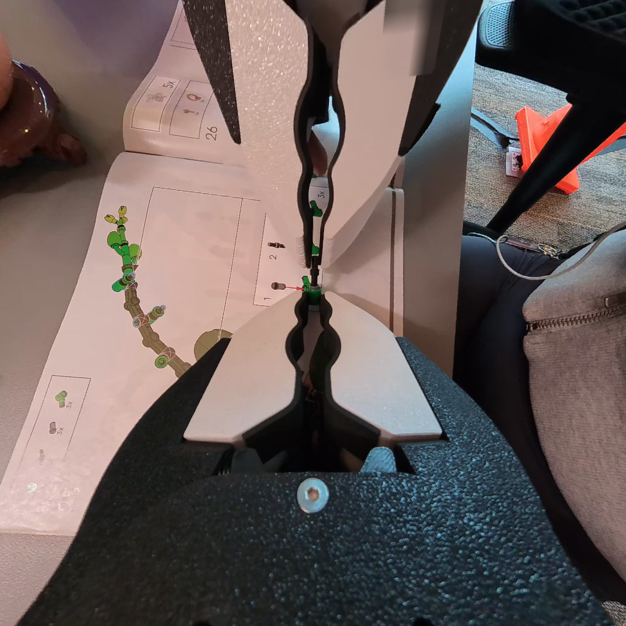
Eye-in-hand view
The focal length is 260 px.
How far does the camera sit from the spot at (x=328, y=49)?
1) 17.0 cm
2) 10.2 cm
2) 10.2 cm

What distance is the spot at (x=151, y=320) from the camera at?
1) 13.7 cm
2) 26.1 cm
1) 13.7 cm

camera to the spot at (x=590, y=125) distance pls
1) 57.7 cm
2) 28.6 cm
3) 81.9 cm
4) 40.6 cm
2) 28.6 cm

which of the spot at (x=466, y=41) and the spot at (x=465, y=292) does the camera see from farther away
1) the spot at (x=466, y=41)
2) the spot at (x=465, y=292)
2) the spot at (x=465, y=292)

